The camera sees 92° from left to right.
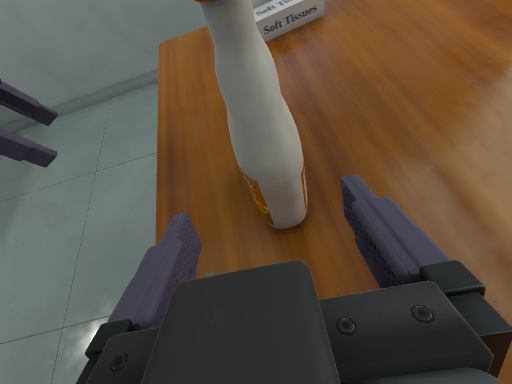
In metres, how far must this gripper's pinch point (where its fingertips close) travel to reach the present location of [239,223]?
0.14

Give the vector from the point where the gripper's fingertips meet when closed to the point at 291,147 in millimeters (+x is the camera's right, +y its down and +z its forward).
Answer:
(19, -46, 24)

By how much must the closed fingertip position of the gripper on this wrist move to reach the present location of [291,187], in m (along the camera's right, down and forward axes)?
(0.023, -0.017, 0.047)

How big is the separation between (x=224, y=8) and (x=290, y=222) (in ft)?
0.62

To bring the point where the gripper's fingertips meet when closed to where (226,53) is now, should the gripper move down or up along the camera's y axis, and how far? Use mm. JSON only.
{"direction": "up", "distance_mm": 95}

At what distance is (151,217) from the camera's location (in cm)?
127.0

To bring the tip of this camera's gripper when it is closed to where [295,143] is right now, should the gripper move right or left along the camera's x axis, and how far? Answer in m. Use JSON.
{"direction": "right", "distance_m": 0.023}

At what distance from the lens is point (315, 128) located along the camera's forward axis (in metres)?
0.34

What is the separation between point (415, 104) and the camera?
0.32 meters

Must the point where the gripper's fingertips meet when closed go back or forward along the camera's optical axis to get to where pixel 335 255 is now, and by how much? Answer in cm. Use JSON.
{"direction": "forward", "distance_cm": 9.1}

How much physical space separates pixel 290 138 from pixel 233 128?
43 millimetres

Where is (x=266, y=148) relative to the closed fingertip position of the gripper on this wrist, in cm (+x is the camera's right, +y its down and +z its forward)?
(0.1, -4.4, 1.7)

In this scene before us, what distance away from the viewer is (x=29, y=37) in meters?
1.54

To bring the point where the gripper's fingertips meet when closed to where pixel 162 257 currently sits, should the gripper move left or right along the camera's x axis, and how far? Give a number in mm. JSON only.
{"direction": "left", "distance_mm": 52}

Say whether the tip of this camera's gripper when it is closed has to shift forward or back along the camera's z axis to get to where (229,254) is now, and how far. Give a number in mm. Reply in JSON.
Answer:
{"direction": "forward", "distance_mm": 117}

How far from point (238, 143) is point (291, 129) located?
4.0 cm

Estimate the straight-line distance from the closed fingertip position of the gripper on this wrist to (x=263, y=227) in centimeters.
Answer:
12.7

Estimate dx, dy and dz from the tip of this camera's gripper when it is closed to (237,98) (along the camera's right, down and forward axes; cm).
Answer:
(-1.8, -7.4, 0.2)

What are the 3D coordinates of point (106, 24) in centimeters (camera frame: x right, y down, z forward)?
(-94.1, -105.4, 156.6)

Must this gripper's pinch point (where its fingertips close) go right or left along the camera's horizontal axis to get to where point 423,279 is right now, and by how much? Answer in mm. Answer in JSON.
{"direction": "right", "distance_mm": 46}
